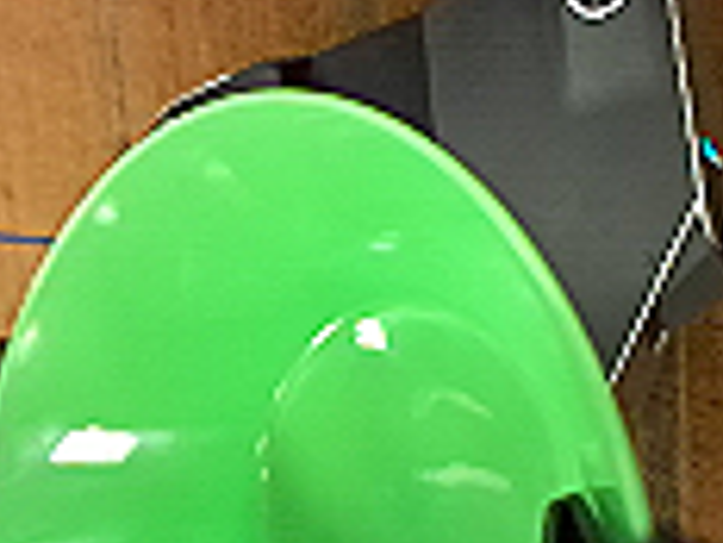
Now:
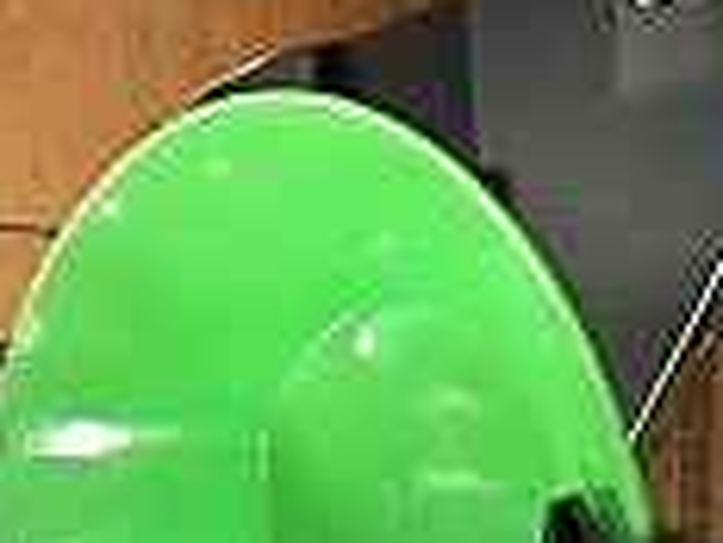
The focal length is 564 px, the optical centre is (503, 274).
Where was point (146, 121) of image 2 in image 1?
[116, 139]
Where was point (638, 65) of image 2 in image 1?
[585, 75]
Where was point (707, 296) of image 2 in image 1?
[651, 295]
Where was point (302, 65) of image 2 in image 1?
[267, 79]
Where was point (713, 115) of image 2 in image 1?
[655, 121]
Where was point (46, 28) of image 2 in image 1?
[15, 47]
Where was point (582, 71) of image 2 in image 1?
[534, 82]
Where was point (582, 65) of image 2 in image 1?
[533, 76]
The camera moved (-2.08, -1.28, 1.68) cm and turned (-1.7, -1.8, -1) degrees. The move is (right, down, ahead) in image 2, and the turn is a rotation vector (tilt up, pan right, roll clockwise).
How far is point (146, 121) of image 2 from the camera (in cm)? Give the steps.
Match in image 1: (116, 139)
Lens distortion: small
Without the rotation = (116, 139) rotated by (1.7, 1.8, 1) degrees = (141, 118)
Parallax in x = 141 - 146 = -5 px, too small to triangulate
Depth by eye ≈ 113.4 cm
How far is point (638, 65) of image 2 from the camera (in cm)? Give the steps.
Match in image 1: (585, 75)
Lens distortion: small
Without the rotation = (585, 75) rotated by (1.7, 1.8, 1) degrees = (608, 57)
Parallax in x = 608 - 638 = -30 px
Pixels from centre = 608 - 503 = 105 px
Depth = (focal length * move right - pixels from centre * move ahead) / parallax = (564 * (-2.08) - 105 * 1.68) / (-30) = (-1173.12 - 176.4) / (-30) = -1349.52 / (-30) = 45.0 cm
